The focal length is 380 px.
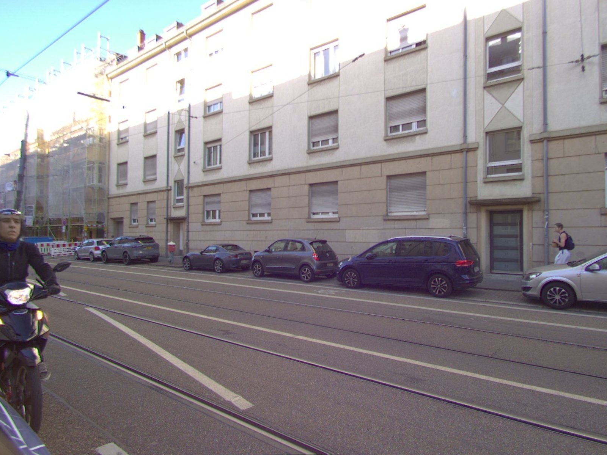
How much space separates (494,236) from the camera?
13482 mm

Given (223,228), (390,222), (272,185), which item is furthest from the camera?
(223,228)

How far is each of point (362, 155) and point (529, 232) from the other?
7093 mm

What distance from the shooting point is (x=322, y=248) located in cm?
1366

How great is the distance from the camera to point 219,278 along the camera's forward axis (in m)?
15.3

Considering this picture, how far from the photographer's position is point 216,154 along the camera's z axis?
75.3 ft

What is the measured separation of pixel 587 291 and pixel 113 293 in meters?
11.4

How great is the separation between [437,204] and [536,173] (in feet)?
11.0

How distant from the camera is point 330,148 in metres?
17.4

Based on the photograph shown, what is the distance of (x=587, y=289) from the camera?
8.29 meters

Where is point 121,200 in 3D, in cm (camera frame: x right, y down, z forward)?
(-1433, -206, 2992)

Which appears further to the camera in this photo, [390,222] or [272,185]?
[272,185]

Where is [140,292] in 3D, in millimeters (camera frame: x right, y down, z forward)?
(-4395, 1723, 10280)

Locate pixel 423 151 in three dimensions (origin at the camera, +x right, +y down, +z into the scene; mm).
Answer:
(4648, -2850, 14557)

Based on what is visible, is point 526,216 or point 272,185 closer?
point 526,216

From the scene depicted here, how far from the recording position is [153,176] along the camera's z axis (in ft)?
90.0

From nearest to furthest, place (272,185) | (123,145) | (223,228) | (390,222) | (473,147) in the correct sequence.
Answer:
(473,147), (390,222), (272,185), (223,228), (123,145)

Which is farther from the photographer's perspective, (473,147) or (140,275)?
(140,275)

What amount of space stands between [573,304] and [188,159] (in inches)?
851

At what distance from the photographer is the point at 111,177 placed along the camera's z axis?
31081mm

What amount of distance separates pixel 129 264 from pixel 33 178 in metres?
24.4

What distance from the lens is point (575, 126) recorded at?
11697 millimetres

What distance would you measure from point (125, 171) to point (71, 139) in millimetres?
6365
